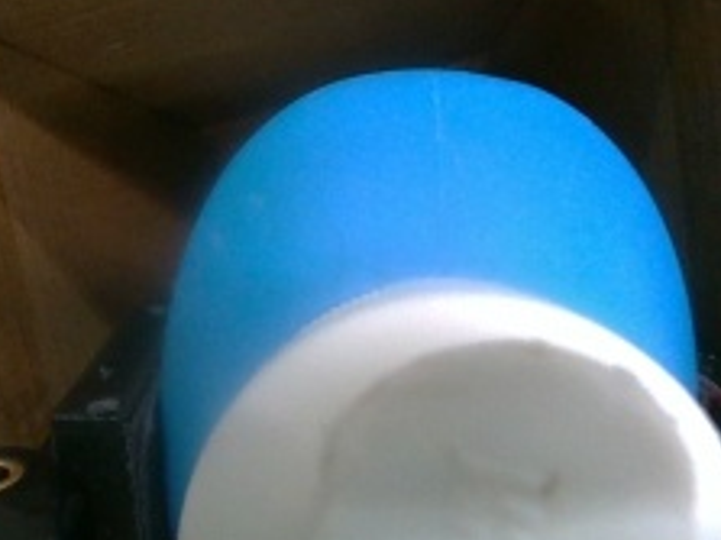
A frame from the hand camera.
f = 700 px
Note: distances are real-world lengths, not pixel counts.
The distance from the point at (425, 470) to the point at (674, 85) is 59 millimetres.
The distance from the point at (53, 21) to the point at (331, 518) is 79 millimetres.
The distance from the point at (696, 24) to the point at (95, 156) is 99 millimetres.
